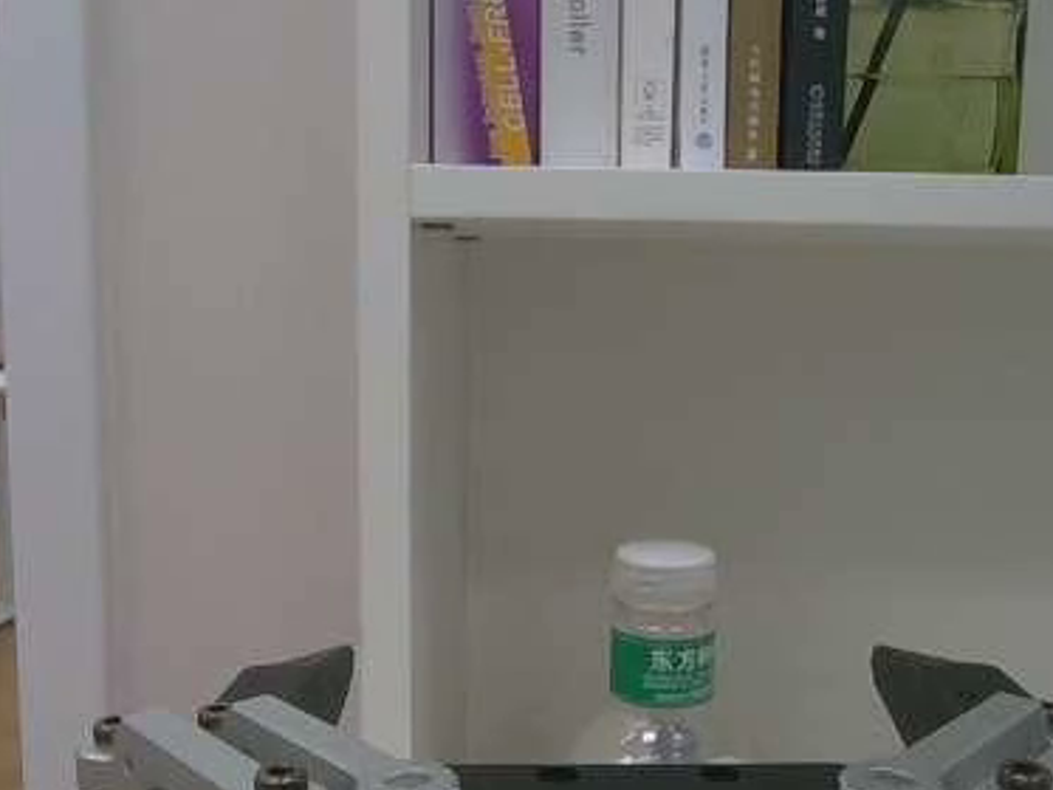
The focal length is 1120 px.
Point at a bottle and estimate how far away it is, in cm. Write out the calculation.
Pixel: (662, 582)
Edge pixels: (611, 649), (712, 663)
Size in pixels = √((712 - 611)² + (663 - 649)²) = 102 px
Physical size ≈ 3.9 cm
Depth = focal length · physical size / size in pixels = 1120 · 3.9 / 102 = 42.8 cm
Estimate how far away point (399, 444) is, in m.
0.38
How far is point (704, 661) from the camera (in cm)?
42.6
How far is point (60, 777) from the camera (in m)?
0.65
